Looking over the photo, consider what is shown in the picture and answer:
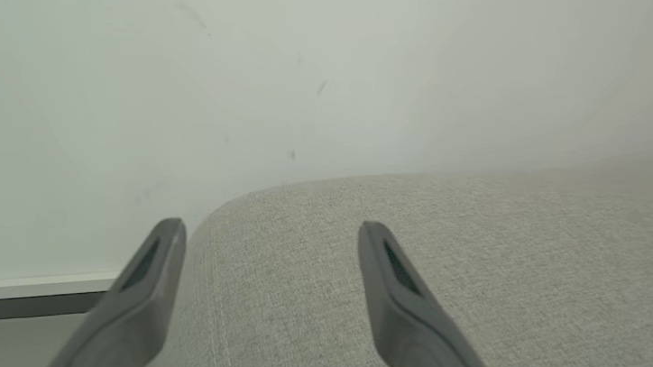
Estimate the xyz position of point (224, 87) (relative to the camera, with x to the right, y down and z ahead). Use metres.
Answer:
(-0.129, -0.118, 0.538)

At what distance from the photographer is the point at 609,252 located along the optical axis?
10.18 inches

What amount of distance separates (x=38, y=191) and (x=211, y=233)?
1.166 feet

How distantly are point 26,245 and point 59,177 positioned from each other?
0.12 meters

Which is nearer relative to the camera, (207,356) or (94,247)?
(207,356)

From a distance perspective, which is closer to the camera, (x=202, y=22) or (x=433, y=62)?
(x=202, y=22)

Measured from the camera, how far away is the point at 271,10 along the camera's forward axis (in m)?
0.51

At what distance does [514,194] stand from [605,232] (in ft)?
0.21

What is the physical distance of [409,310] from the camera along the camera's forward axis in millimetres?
81

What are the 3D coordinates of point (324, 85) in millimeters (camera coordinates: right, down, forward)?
(-6, -126, 576)

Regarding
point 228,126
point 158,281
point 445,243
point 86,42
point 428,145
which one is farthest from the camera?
point 428,145

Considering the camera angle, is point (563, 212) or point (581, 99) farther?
point (581, 99)

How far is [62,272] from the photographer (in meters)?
0.59

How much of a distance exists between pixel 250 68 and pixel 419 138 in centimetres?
26.9

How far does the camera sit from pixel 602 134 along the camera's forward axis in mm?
758

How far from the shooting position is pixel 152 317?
0.257ft

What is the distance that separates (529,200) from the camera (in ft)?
1.04

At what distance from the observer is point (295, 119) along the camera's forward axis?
587mm

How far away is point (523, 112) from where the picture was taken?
69.0 cm

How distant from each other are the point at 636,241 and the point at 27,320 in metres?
0.72

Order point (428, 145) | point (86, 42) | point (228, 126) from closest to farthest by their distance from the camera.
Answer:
point (86, 42) < point (228, 126) < point (428, 145)

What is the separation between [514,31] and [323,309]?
539 mm

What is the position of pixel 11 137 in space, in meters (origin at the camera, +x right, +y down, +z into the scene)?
(-0.378, -0.056, 0.484)
